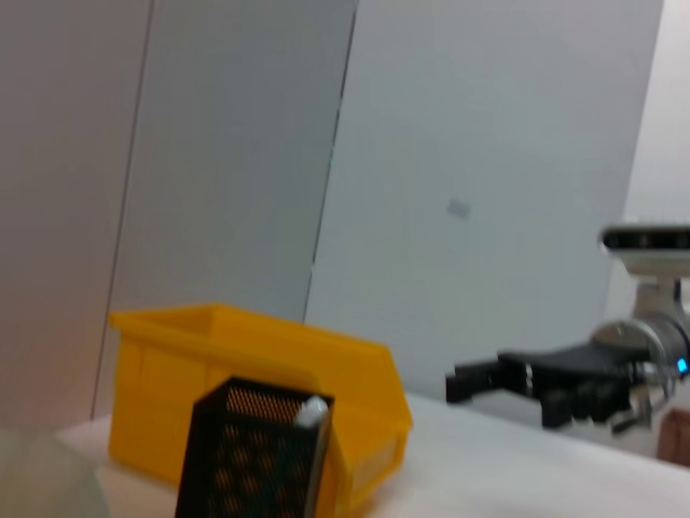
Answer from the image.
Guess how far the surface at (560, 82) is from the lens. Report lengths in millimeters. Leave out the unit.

858

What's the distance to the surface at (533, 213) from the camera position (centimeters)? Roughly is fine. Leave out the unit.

87

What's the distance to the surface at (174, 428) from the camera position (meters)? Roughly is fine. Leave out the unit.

0.50

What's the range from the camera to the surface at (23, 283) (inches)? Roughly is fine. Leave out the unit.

20

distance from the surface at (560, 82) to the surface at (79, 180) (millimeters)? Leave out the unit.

613

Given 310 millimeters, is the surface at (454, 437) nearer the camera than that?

Nope.

